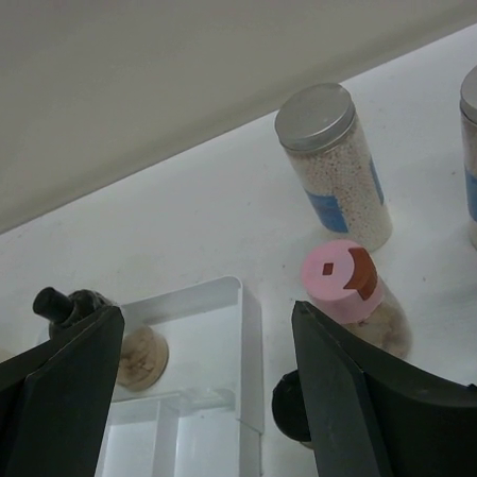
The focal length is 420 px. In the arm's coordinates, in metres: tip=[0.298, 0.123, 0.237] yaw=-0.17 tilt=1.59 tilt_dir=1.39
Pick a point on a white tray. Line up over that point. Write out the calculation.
White tray: at (182, 440)
Spot straight below the gripper: (365, 462)
Offset right in the picture: about -0.152 m
Offset up in the picture: about 0.039 m
Picture right, in the arm's axes = (cos(yaw), sin(yaw)) = (cos(-0.17), sin(-0.17)) = (0.986, -0.169)
Picture up, in the arm's axes = (-sin(yaw), cos(yaw)) = (0.169, 0.986)
Move = offset right * picture right + offset up * picture up = -0.152 * (0.986, -0.169) + 0.039 * (0.169, 0.986) = (-0.143, 0.064) m
New position = tip + move = (0.298, 0.123) + (-0.143, 0.064) = (0.155, 0.187) m
Length of the move = sqrt((-0.143)^2 + 0.064^2) = 0.157 m
Lined up before the move (within 0.02 m)? 0.157 >= 0.02, so no
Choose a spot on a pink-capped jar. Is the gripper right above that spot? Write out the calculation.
Pink-capped jar: at (342, 282)
Spot straight below the gripper: (365, 462)
Offset right in the picture: about 0.032 m (measured parallel to the ground, though from here the point appears left of the landing spot)
Offset up in the picture: about 0.076 m
Picture right, in the arm's axes = (cos(yaw), sin(yaw)) = (cos(-0.17), sin(-0.17)) = (0.986, -0.169)
Picture up, in the arm's axes = (-sin(yaw), cos(yaw)) = (0.169, 0.986)
Move = offset right * picture right + offset up * picture up = 0.032 * (0.986, -0.169) + 0.076 * (0.169, 0.986) = (0.044, 0.070) m
New position = tip + move = (0.298, 0.123) + (0.044, 0.070) = (0.342, 0.193) m
Length of the move = sqrt(0.044^2 + 0.070^2) = 0.083 m
Lined up (within 0.02 m)? 0.083 >= 0.02, so no
